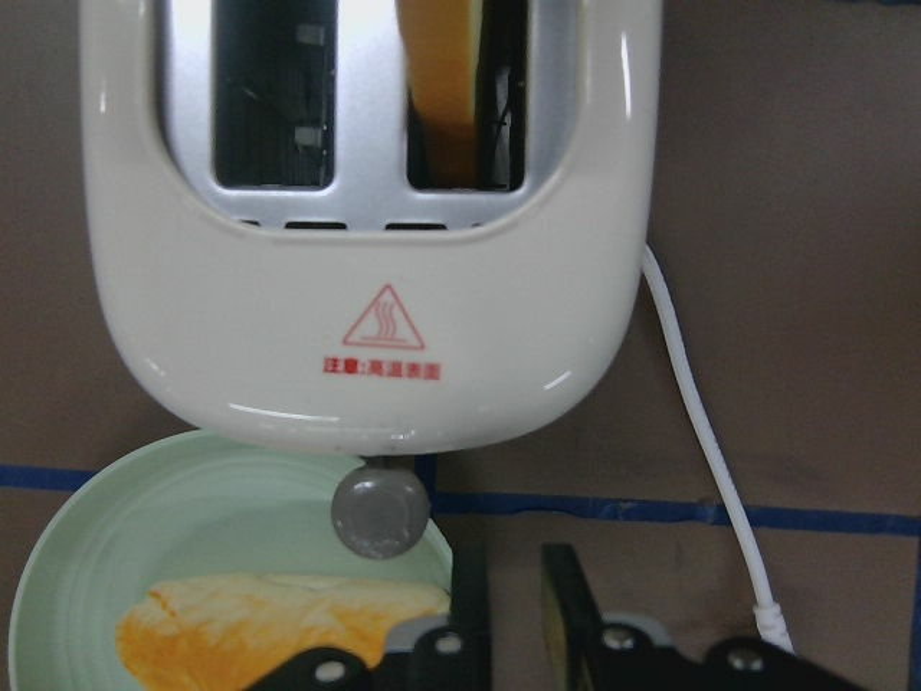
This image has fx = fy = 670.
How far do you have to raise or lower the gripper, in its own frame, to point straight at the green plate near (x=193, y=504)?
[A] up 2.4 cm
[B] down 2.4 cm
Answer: [B] down 2.4 cm
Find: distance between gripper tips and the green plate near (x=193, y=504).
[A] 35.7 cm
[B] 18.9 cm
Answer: [B] 18.9 cm
